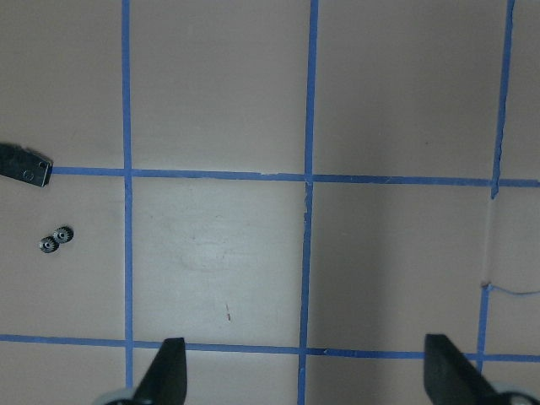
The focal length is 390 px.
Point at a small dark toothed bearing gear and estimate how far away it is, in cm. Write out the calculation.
Location: (62, 235)
Edge pixels: (54, 239), (72, 230)
Apparent size = √((72 - 54)² + (239 - 230)²) = 20 px
Physical size ≈ 2.6 cm
Distance from the camera = focal length · physical size / apparent size = 390 · 2.6 / 20 = 50.7 cm
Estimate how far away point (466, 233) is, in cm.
51.6
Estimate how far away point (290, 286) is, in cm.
53.0
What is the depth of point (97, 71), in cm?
50.7
